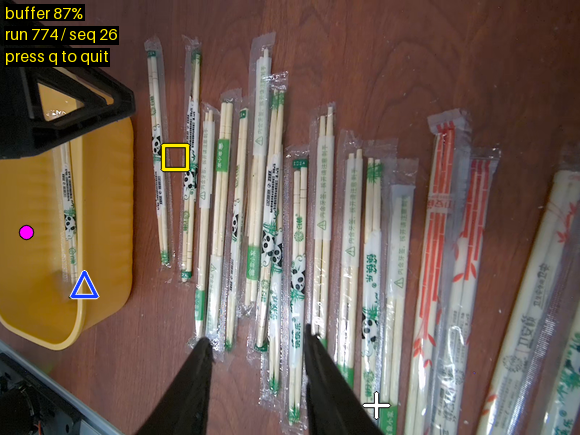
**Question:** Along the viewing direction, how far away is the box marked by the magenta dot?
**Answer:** 25.7 cm

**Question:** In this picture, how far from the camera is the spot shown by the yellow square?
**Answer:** 22.6 cm

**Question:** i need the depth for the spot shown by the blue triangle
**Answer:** 19.1 cm

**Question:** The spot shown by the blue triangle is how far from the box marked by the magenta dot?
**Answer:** 15.9 cm

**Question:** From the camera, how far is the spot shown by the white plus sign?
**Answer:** 18.4 cm

